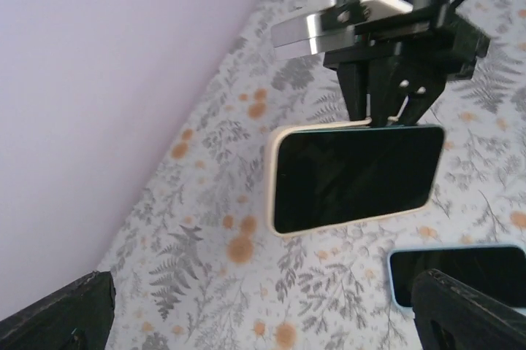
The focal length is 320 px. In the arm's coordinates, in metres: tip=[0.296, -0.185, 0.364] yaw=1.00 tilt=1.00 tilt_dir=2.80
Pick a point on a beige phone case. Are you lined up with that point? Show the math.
Beige phone case: pixel (281, 131)
Where the gripper would land if lowered vertically: (362, 339)
Gap right in the picture: about -0.007 m
Gap up in the picture: about 0.100 m
Picture right, in the arm's axes = (cos(yaw), sin(yaw)) = (cos(1.00), sin(1.00)) = (0.540, 0.841)
Picture up, in the arm's axes = (-sin(yaw), cos(yaw)) = (-0.841, 0.540)
Move = gap right * picture right + gap up * picture up = -0.007 * (0.540, 0.841) + 0.100 * (-0.841, 0.540) = (-0.088, 0.048) m
Goal = tip + move = (0.296, -0.185) + (-0.088, 0.048) = (0.208, -0.137) m
Length of the move = sqrt((-0.088)^2 + 0.048^2) = 0.100 m
Lined up (within 0.02 m)? 0.100 >= 0.02, so no
